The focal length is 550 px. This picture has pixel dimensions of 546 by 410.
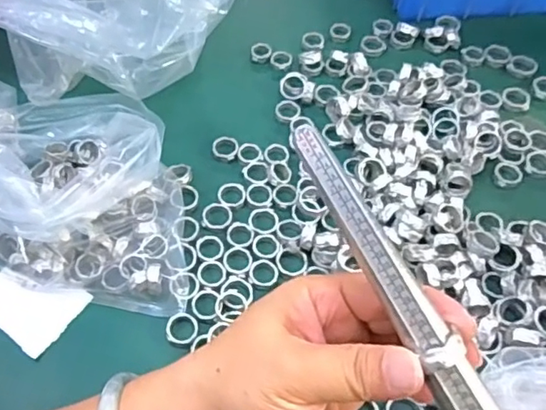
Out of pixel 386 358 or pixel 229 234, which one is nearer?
pixel 386 358

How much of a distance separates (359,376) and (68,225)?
224 millimetres

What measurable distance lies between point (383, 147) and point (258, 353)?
267 millimetres

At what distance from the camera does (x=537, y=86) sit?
52.4 centimetres

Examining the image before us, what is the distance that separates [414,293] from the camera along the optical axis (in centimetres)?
22.8

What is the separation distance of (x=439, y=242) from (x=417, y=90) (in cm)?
15.4

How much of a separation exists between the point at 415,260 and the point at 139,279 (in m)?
0.19

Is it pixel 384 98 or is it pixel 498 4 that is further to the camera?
pixel 498 4

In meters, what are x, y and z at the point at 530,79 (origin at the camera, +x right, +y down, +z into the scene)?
(0.233, -0.117, 0.530)

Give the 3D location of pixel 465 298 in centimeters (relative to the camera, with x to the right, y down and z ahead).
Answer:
(12.6, 6.1, 39.2)

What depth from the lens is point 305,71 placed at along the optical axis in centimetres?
52.1

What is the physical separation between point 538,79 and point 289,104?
8.92 inches

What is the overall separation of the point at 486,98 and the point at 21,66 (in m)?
0.43

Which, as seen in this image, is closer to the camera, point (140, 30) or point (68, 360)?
point (68, 360)

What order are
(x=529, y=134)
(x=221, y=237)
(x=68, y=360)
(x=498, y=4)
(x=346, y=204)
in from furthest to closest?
(x=498, y=4) > (x=529, y=134) > (x=221, y=237) > (x=68, y=360) > (x=346, y=204)

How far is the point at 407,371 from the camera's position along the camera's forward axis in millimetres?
222

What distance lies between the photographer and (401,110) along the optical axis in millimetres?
480

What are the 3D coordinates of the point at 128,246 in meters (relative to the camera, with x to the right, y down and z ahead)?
(-0.106, 0.030, 0.391)

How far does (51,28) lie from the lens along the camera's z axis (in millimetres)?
432

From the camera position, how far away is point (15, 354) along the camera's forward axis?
0.36 meters

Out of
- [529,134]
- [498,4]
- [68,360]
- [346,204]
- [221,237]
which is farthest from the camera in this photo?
[498,4]

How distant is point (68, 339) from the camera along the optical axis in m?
0.37

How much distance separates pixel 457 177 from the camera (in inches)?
17.57
